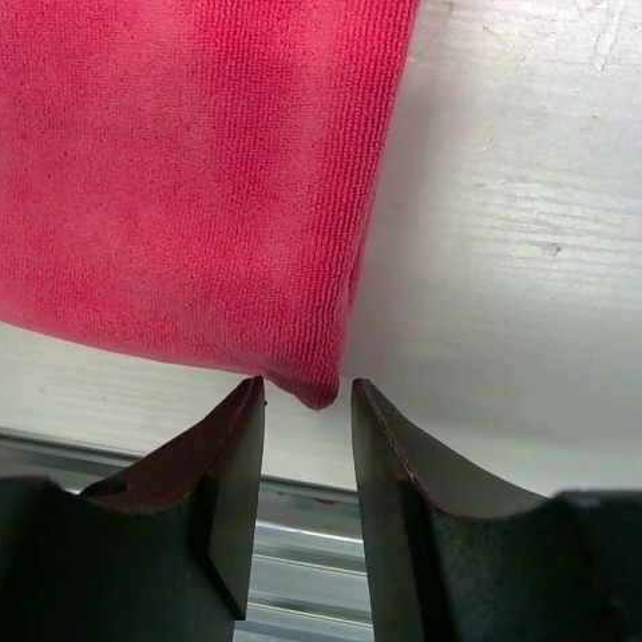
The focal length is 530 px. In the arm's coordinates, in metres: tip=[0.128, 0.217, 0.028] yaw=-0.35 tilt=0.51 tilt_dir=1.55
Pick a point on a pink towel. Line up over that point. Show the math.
Pink towel: at (135, 177)
Where the gripper would land: (306, 392)
Offset right in the picture ≈ -0.045 m
Offset up in the picture ≈ 0.058 m
Picture right, in the arm's axes = (cos(yaw), sin(yaw)) = (cos(-0.35), sin(-0.35)) = (0.939, -0.343)
Picture up, in the arm's axes = (-sin(yaw), cos(yaw)) = (0.343, 0.939)
Move = offset right * picture right + offset up * picture up = -0.045 * (0.939, -0.343) + 0.058 * (0.343, 0.939) = (-0.022, 0.070) m
Goal = tip + move = (0.128, 0.217) + (-0.022, 0.070) = (0.106, 0.287) m
Distance to move = sqrt((-0.022)^2 + 0.070^2) = 0.073 m
Lined up to begin with (within 0.02 m)? 0.073 >= 0.02, so no
